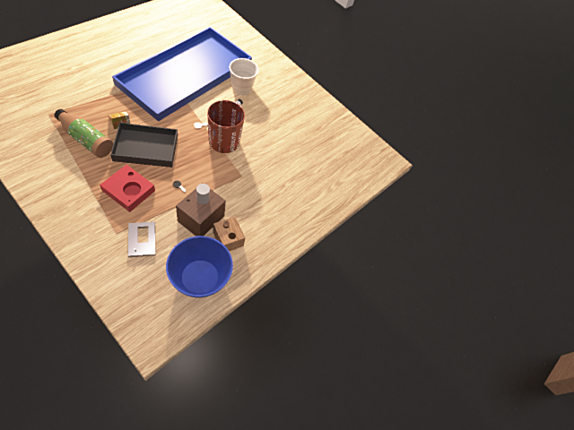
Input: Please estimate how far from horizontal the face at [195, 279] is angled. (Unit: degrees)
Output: 0
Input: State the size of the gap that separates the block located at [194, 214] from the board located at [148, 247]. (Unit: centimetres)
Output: 5.1
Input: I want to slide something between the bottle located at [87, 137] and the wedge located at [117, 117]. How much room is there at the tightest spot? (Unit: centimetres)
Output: 4.6
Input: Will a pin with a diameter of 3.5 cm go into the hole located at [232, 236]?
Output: no
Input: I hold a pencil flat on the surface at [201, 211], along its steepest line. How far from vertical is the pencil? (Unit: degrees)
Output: 90
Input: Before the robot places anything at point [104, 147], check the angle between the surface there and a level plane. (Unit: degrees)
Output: 89
